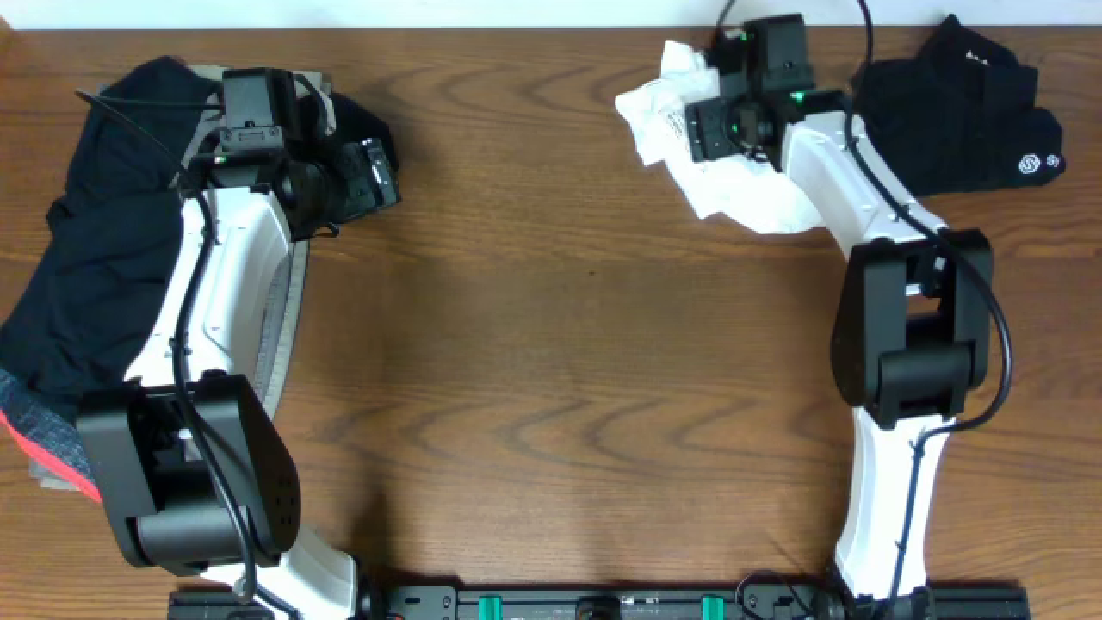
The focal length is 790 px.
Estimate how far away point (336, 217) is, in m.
0.767
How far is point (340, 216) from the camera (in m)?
0.766
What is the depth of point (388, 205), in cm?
77.6
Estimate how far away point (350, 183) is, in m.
0.759
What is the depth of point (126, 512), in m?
0.455
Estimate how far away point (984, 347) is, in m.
0.553
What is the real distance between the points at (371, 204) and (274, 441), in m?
0.326
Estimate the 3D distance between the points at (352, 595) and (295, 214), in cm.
33.0
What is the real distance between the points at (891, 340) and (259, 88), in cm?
52.1
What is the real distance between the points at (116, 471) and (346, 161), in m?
0.393
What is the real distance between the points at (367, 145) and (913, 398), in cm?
54.1
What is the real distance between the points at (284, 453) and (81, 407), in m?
0.119
